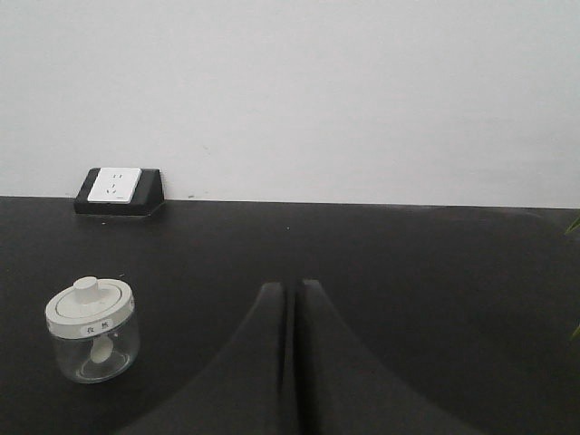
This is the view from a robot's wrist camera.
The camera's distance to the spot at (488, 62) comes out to 79.0 centimeters.
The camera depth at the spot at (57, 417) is 42.1 centimeters.
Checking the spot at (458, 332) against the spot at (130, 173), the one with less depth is the spot at (458, 332).
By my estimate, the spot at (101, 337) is 42.5 centimeters from the camera.
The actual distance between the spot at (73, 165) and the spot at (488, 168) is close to 84.9 centimeters.
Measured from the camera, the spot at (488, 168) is 86.5 centimeters away.
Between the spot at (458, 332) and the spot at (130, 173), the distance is 68.1 centimeters.
